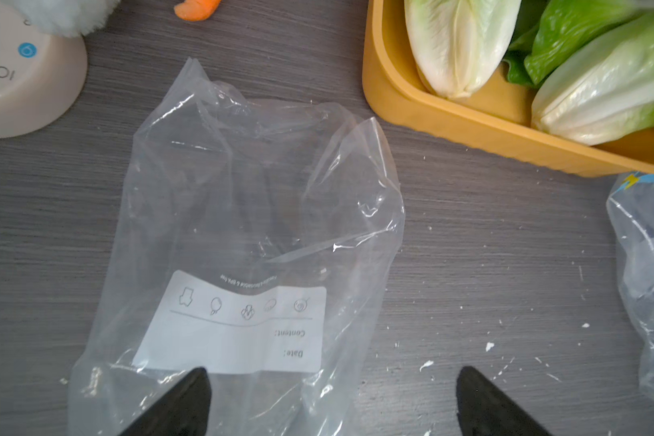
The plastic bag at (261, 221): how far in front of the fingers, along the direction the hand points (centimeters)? approx. 15.1 cm
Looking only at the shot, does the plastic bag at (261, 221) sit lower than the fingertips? no
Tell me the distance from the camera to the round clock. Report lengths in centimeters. approx. 17.4 cm
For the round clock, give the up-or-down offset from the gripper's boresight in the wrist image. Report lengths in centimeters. up 9.5 cm
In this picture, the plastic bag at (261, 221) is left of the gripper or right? left
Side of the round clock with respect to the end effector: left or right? left
